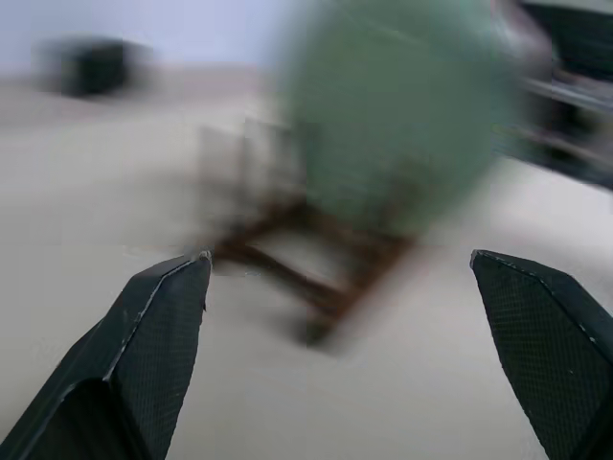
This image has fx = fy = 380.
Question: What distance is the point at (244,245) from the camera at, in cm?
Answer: The estimated depth of the point at (244,245) from the camera is 26.8 cm.

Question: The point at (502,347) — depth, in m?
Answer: The point at (502,347) lies at roughly 0.089 m from the camera.

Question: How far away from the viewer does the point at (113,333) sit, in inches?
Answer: From where the picture was taken, the point at (113,333) is about 2.4 in away.

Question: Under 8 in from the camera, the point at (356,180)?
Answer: No.

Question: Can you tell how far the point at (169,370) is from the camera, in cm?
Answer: The camera is separated from the point at (169,370) by 7.4 cm.

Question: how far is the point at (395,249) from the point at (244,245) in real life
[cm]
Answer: Measured in 3D, the distance from the point at (244,245) to the point at (395,249) is 11.2 cm.

